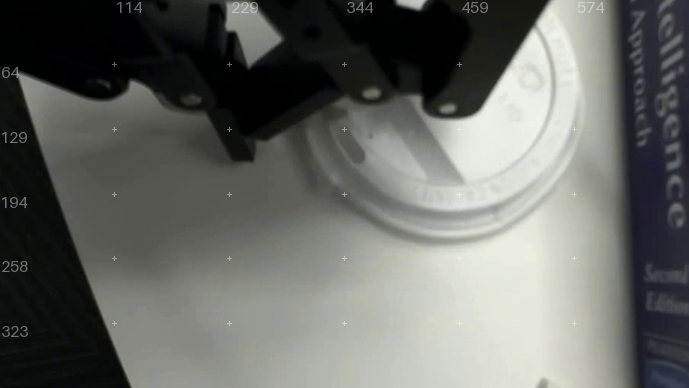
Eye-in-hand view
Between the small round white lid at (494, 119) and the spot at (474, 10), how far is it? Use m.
0.073 m

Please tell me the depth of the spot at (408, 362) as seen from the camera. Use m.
0.166 m

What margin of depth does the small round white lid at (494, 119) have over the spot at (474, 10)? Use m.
0.069 m

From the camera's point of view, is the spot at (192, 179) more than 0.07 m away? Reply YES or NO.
YES

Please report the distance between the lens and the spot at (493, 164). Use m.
0.163 m

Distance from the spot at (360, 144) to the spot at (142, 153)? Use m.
0.071 m

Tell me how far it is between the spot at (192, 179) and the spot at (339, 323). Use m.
0.065 m

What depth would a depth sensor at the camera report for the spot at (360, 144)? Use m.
0.164 m

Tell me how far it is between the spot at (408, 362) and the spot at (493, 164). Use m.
0.064 m

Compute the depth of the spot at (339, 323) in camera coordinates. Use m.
0.169 m

